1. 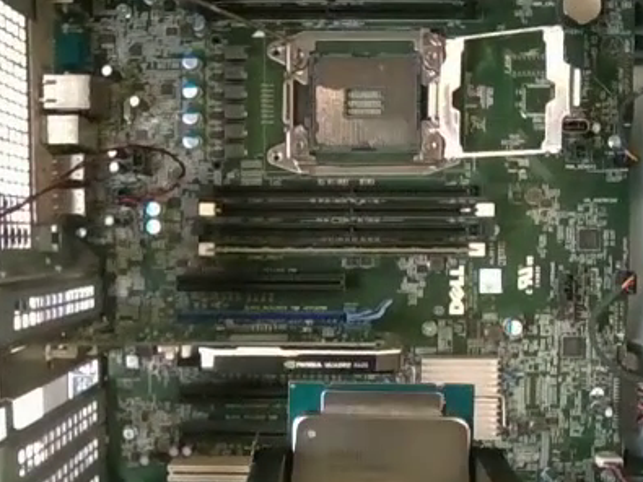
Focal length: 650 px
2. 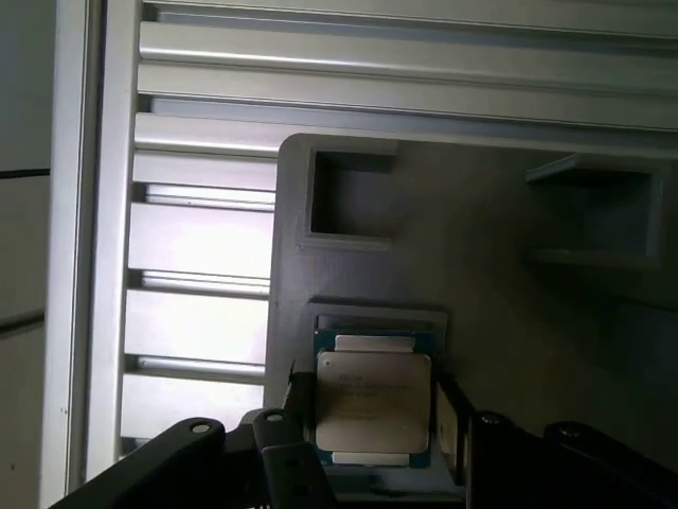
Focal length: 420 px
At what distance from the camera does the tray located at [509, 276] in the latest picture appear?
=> ~18.1 centimetres
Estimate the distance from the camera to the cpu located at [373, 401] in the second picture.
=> ~15.4 centimetres
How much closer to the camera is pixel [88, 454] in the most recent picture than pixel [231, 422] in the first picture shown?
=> 15.3 centimetres
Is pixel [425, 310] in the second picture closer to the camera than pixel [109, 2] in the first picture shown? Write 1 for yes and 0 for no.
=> 1
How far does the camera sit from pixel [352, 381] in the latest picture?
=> ~15.5 centimetres
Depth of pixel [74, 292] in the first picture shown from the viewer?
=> ~31.6 centimetres
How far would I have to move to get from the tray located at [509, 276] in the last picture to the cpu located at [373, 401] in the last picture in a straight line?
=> ~8.0 centimetres
